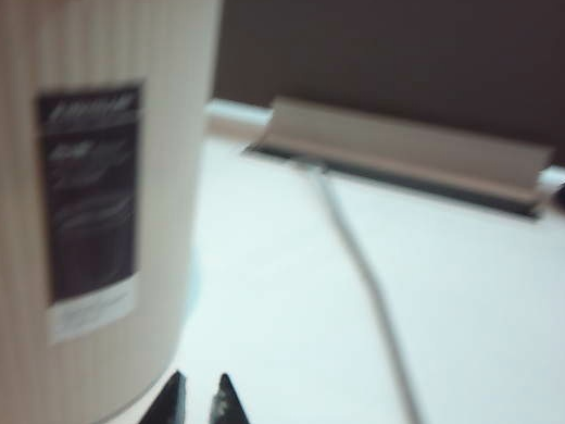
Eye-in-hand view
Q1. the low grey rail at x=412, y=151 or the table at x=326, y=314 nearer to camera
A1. table

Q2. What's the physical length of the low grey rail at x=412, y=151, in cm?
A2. 36.9

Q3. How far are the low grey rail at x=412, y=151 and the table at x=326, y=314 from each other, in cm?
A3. 37.0

